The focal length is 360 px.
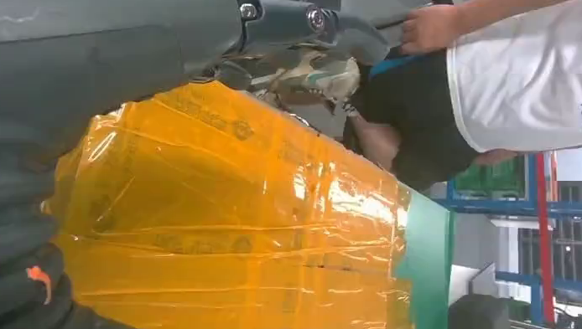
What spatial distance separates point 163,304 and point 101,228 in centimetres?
6.9

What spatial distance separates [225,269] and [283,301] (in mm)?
90

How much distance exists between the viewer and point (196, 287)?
0.265m

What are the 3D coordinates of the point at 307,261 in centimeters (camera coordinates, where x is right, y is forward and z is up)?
(1.7, 37.7, -10.1)

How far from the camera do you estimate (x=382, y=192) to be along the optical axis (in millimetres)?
525

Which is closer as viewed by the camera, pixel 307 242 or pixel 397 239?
pixel 307 242

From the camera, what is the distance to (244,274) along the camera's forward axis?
0.304m

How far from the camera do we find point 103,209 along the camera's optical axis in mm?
212

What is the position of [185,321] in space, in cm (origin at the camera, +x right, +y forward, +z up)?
(-7.4, 25.7, -11.0)

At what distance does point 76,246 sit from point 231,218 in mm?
114

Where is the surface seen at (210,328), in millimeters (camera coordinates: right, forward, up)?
(-60, 275, -124)

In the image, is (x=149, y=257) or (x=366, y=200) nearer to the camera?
(x=149, y=257)

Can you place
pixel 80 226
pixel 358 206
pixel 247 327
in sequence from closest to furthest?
pixel 80 226 → pixel 247 327 → pixel 358 206

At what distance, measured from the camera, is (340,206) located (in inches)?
16.97

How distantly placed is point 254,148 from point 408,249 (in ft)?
1.361

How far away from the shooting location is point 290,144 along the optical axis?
0.353 metres

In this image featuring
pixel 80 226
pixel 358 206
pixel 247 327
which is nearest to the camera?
pixel 80 226

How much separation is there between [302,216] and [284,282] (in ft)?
0.218

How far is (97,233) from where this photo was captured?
20.9 cm

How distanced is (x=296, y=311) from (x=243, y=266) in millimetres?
96

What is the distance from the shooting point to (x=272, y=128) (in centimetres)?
33.1

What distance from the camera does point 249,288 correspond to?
308mm

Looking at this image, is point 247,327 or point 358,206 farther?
point 358,206
